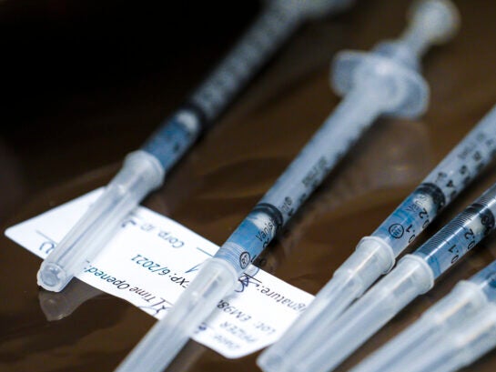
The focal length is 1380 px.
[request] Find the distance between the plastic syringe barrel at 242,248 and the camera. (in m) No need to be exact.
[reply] approximately 0.31 m
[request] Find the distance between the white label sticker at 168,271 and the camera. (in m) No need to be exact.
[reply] approximately 0.31 m
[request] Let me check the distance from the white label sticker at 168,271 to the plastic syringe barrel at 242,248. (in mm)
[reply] approximately 19 mm
